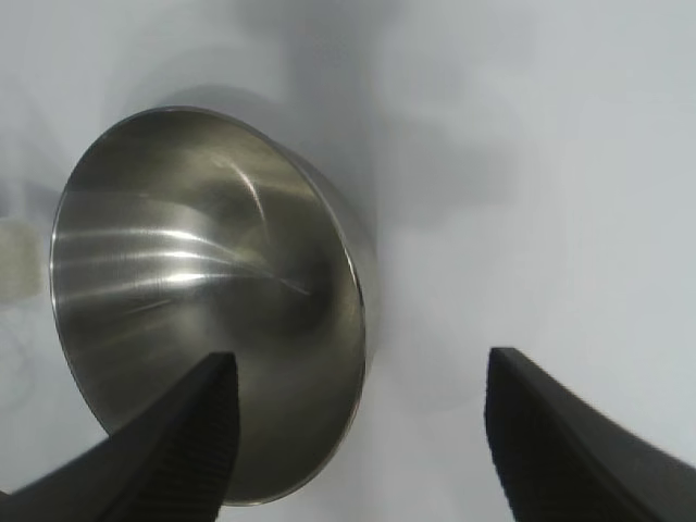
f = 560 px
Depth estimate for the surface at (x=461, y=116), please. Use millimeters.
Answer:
The depth is 298 millimeters.
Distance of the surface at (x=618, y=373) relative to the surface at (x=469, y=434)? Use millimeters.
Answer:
That's roughly 85 millimeters.
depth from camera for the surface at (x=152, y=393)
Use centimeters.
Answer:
About 33.1 centimeters.
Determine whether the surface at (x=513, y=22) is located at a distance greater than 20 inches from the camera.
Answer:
no
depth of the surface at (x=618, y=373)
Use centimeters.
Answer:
The depth is 28.1 centimeters.
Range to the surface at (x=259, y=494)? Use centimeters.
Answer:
Looks like 25.6 centimeters.
